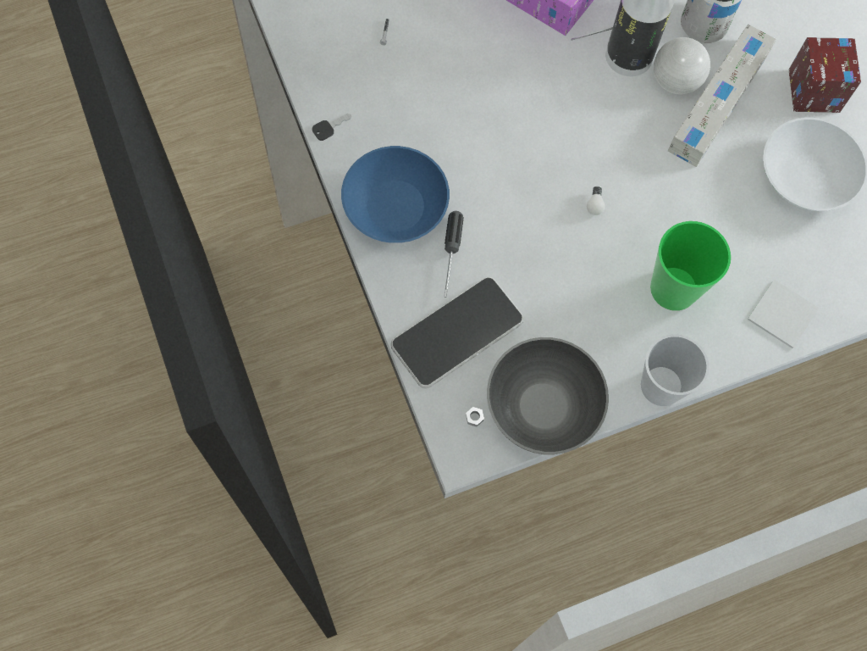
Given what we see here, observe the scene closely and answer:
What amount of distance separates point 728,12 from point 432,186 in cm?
45.2

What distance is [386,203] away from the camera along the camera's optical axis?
1.42 m

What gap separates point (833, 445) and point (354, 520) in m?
0.98

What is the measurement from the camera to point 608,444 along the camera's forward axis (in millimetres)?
2254

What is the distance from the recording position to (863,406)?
90.45 inches

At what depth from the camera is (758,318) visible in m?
1.38

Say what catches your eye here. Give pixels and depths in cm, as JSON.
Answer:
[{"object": "cup", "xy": [689, 264], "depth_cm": 138.2}]

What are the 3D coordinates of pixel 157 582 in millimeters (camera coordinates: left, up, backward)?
(526, -490, -2135)

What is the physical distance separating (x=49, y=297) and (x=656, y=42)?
1438 mm

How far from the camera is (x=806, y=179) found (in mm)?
1449

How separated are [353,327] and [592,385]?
1.07 meters

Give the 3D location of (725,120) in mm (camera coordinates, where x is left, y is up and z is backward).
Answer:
(-380, 266, -1456)

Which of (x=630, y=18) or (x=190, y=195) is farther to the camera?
(x=190, y=195)

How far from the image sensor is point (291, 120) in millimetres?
2027

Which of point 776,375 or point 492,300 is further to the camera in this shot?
point 776,375

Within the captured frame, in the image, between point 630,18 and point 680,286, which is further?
point 630,18

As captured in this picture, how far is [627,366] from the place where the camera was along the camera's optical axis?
1.36 metres

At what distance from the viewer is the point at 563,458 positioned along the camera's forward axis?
224.2 centimetres
